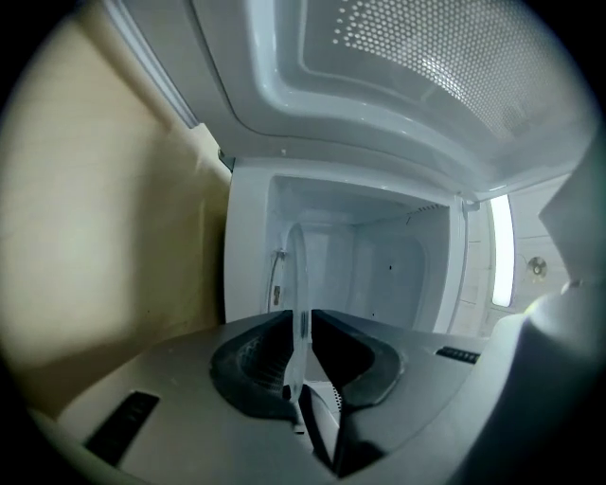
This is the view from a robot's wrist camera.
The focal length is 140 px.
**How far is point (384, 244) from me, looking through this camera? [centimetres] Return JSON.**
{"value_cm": 23.9}

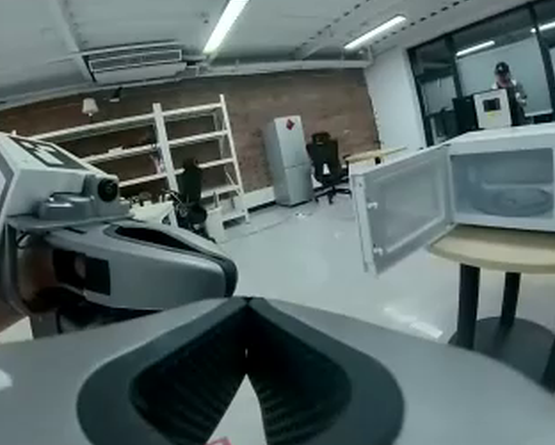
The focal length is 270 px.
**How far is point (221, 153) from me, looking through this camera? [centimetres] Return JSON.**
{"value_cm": 462.2}

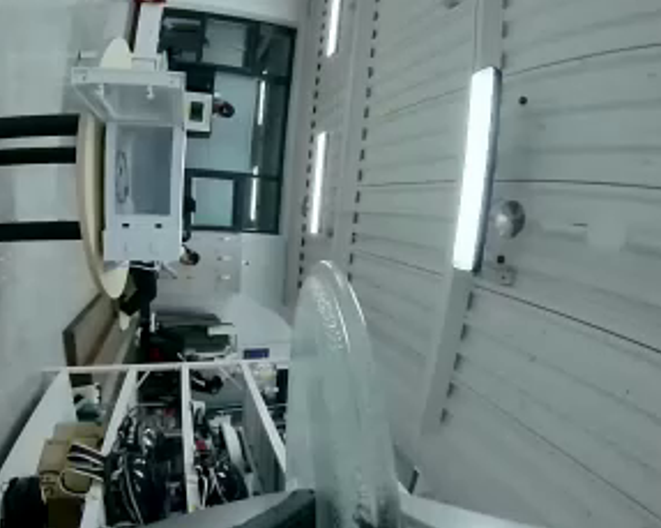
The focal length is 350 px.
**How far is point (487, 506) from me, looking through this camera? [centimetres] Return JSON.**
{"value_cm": 214.0}

